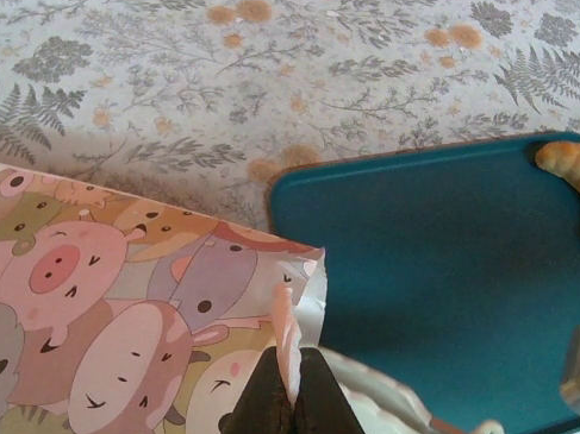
Prompt: Depth estimate for pixel x=568, y=61, please. Measure in millimeters.
Response: About 581 mm.

Prompt: camera to pixel x=538, y=290 distance pls
Measure in millimeters.
Response: About 431 mm.

Prompt: What distance separates pixel x=537, y=170 from pixel x=143, y=14? Measure in millimeters.
Response: About 453 mm.

Prompt: what is distance between pixel x=486, y=329 and pixel x=347, y=252
Measure in millimeters.
Response: About 137 mm.

